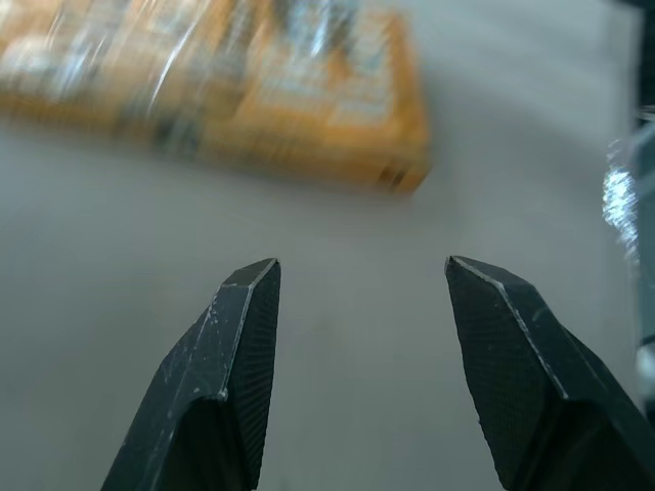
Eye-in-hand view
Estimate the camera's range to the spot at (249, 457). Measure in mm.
around 66 mm
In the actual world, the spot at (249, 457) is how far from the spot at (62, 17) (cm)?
around 20.1 cm
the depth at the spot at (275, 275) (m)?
around 0.091 m
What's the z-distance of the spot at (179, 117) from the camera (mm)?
around 158 mm
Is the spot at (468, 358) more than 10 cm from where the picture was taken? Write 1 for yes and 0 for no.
0
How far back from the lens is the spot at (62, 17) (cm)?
around 17.3 cm
